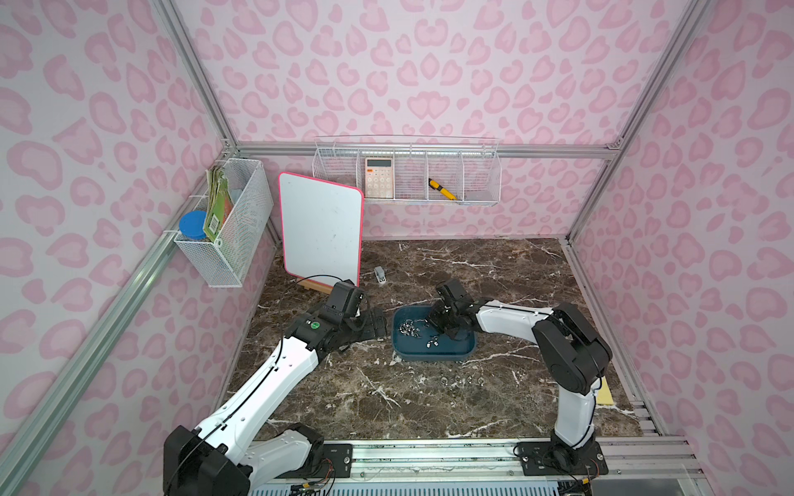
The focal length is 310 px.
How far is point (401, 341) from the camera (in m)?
0.941
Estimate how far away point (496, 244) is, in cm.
121.2
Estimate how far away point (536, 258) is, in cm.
116.8
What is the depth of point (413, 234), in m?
1.263
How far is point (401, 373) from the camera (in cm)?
88.9
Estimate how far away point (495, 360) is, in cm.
91.5
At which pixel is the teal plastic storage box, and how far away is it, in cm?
(414, 337), 95.7 cm
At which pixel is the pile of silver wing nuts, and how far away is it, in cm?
(407, 327), 97.3 cm
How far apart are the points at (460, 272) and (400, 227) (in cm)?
30.4
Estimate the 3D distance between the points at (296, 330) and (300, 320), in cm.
2.1
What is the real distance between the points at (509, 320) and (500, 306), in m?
0.047
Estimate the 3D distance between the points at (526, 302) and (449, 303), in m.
0.379
